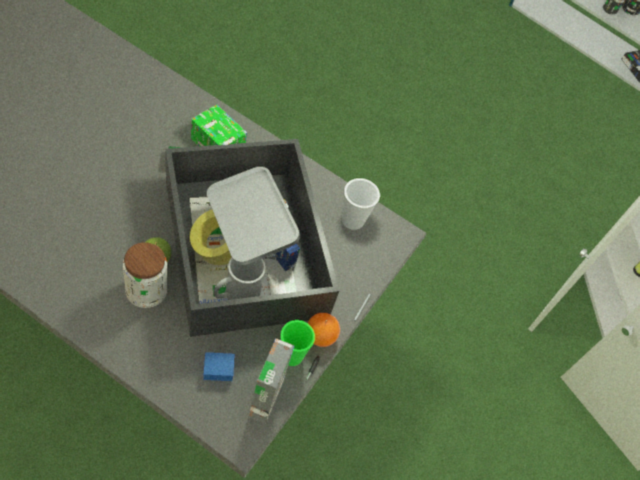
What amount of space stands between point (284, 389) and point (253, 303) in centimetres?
19.0

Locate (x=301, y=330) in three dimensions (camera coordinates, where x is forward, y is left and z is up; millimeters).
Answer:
(1540, 37, -183)

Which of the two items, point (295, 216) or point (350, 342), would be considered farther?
point (350, 342)

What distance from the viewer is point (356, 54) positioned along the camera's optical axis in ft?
9.749

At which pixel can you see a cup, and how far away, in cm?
[361,197], 176.8 cm

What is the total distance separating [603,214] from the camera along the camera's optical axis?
273.0 centimetres

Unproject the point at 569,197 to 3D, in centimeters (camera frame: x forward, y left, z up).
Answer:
(274.8, -90.0, 15.3)

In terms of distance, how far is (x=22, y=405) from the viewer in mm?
2035

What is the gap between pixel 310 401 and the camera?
2.171 meters

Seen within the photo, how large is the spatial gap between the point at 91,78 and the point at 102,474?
101.3 centimetres

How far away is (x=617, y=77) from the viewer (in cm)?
314.7

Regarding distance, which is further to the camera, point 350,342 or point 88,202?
point 350,342

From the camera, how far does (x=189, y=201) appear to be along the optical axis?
1.744 m

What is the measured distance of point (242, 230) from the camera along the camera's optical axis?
159.5 cm

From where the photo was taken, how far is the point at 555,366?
92.96 inches

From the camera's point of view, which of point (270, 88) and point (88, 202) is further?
point (270, 88)

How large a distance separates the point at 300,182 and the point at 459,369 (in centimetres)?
91.1

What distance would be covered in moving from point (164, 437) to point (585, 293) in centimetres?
143.1

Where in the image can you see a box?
(216,128)
